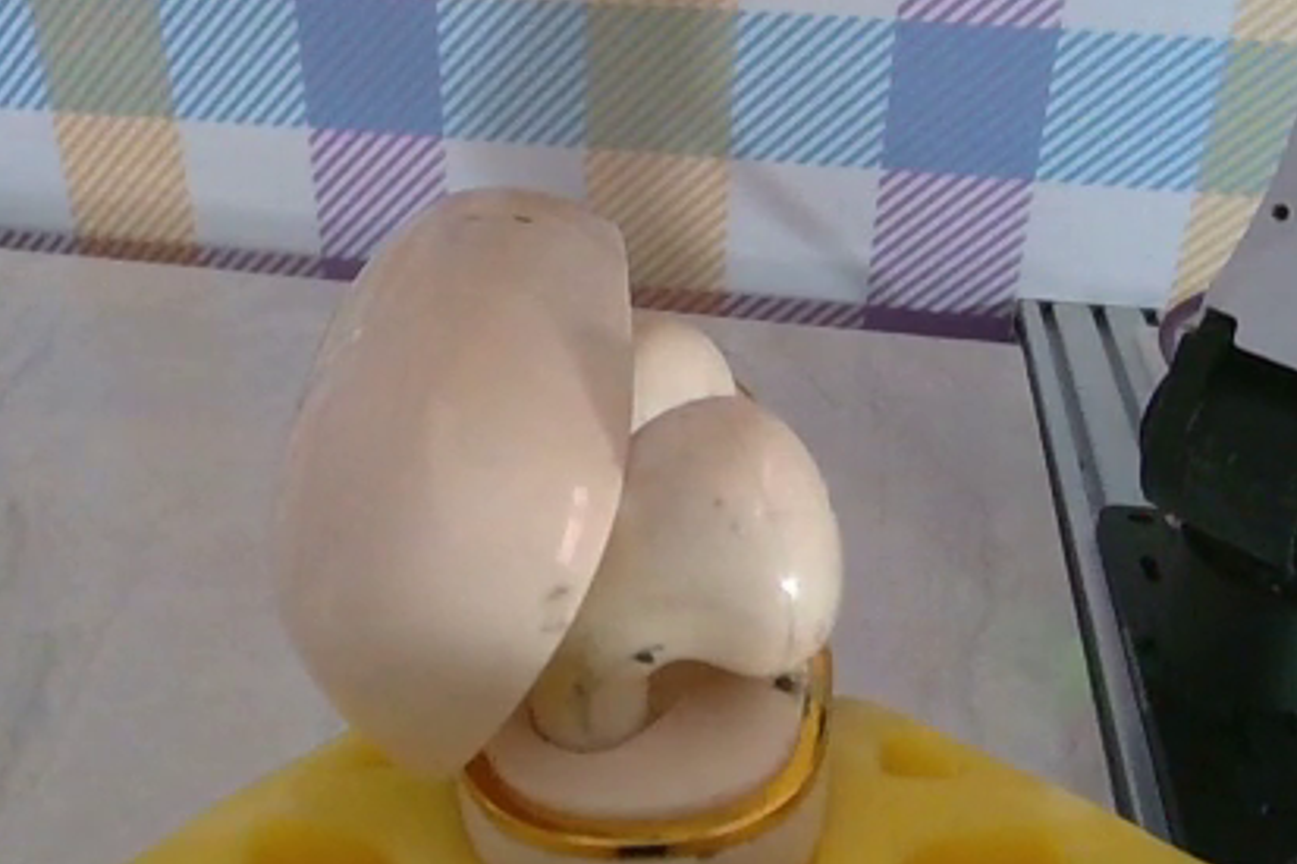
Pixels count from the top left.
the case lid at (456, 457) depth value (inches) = 3
